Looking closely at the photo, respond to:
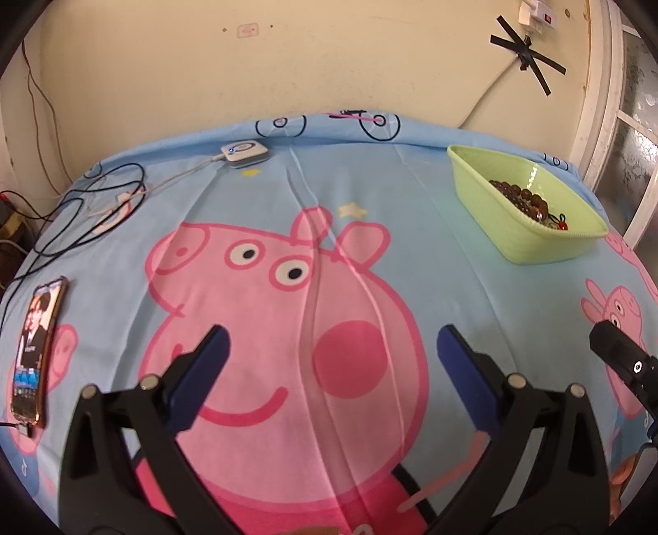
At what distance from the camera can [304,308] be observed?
158 millimetres

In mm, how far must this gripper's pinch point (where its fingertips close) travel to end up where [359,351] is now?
23

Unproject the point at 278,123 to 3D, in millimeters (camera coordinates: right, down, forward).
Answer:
(-81, -211, 341)

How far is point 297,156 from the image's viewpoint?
326 millimetres

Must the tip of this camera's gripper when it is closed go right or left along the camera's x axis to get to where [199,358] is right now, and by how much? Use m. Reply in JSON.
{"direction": "left", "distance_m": 0.048}

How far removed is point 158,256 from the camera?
188 mm

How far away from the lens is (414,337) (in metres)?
0.142

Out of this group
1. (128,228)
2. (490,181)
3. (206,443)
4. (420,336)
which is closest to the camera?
(206,443)

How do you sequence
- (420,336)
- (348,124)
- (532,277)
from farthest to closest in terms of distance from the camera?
(348,124) > (532,277) > (420,336)

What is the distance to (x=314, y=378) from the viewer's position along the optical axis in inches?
4.93

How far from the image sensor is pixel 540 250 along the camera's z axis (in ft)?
0.522

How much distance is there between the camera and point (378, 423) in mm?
107

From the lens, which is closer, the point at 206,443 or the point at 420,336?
the point at 206,443

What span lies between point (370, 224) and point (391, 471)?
186mm

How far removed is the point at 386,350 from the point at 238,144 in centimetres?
36.4

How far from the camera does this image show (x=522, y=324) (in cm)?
14.2

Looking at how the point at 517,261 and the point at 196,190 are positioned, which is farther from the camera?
the point at 196,190

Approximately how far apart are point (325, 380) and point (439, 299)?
93 mm

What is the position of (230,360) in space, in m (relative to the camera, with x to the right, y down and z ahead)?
(-0.059, 0.057, 0.130)

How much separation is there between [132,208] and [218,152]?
0.164 metres

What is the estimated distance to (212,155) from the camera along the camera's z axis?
0.345 m

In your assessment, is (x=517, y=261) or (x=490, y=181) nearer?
(x=517, y=261)

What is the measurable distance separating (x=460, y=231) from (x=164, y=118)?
499 mm

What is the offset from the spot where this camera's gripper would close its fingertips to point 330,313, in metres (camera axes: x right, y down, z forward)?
(0.000, -0.003, 0.024)

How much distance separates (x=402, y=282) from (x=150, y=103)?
50.2cm

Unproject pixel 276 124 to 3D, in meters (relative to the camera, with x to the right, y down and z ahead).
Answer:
(-0.084, -0.210, 0.342)

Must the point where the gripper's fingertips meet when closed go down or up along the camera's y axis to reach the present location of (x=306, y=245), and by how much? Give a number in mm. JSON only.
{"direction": "up", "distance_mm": 48}
